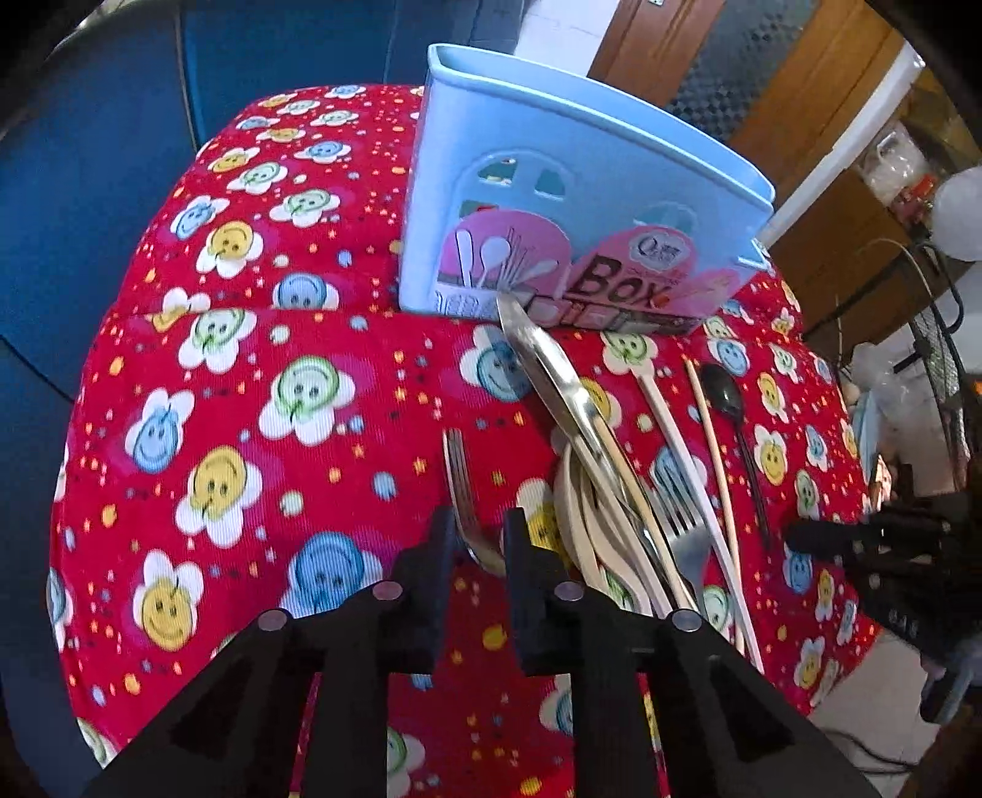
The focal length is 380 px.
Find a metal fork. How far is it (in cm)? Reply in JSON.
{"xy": [482, 552], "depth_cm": 13.5}
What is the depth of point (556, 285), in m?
0.154
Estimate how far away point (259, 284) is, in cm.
16.4
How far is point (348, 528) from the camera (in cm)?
12.8
